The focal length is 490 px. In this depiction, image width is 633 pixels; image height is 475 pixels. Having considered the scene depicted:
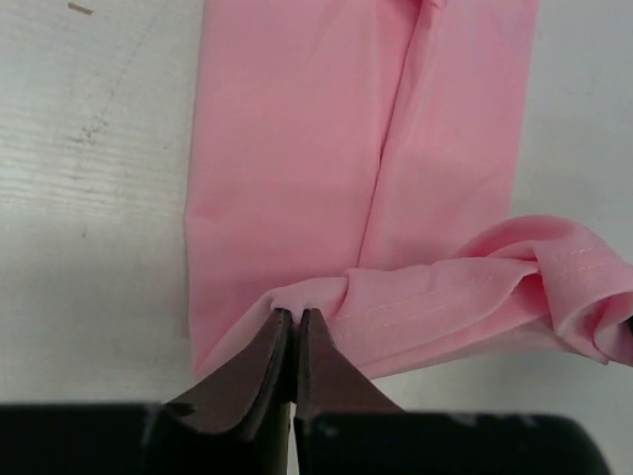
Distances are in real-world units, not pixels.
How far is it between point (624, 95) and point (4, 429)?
1.598 feet

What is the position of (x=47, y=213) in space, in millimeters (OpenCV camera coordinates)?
(-124, -11, 223)

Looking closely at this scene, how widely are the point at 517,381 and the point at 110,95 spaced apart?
332mm

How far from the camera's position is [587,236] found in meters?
0.210

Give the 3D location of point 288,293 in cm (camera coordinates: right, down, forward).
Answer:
(-0.9, 1.7, 14.9)

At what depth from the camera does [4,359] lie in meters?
0.216

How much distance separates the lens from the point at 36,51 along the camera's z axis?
0.221m

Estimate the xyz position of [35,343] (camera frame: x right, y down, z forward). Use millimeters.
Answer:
(-130, 49, 221)

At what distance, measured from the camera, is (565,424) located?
0.032 metres

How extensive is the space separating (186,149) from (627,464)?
469mm

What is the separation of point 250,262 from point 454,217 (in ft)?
0.481

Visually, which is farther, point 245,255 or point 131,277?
point 245,255

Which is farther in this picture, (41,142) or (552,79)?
(552,79)

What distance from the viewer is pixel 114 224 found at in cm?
23.6

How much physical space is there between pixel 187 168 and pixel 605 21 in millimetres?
357

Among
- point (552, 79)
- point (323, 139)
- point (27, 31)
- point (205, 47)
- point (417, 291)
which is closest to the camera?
point (417, 291)

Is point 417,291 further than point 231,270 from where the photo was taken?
No

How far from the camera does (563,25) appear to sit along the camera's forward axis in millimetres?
371

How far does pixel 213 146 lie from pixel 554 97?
26.7cm

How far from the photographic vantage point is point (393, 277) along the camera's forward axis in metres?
0.175

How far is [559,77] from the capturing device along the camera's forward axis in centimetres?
37.1

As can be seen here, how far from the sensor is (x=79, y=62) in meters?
0.228

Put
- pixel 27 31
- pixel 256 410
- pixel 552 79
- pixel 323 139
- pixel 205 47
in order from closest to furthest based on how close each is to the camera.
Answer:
1. pixel 256 410
2. pixel 27 31
3. pixel 205 47
4. pixel 323 139
5. pixel 552 79
